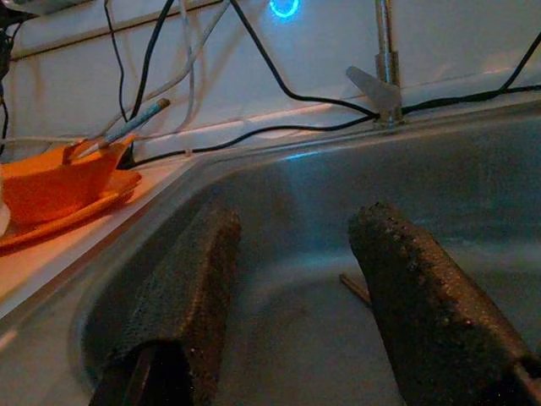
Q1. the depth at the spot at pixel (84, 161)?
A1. roughly 13.0 in

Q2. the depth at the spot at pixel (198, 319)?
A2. roughly 2.4 in

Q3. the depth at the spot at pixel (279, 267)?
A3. roughly 17.5 in

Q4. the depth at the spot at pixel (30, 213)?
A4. roughly 13.3 in

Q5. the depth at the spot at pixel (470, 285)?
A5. roughly 2.5 in

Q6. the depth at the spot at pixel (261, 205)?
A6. roughly 16.8 in

